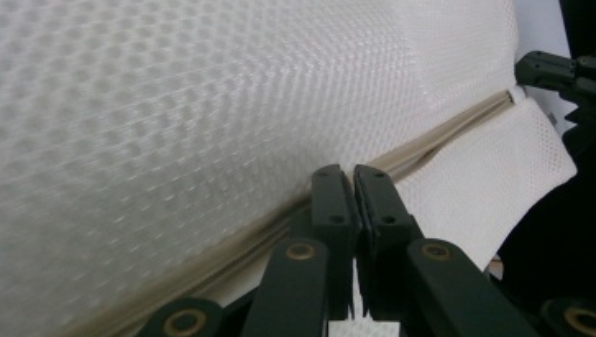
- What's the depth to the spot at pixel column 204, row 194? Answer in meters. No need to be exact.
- about 0.09 m
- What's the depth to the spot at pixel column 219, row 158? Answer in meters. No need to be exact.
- about 0.09 m
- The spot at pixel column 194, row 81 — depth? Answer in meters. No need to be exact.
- about 0.11 m
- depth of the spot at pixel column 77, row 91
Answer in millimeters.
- about 90 mm
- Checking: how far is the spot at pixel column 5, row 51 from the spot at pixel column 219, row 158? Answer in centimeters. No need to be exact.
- about 5 cm
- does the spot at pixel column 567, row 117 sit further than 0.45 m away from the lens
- no
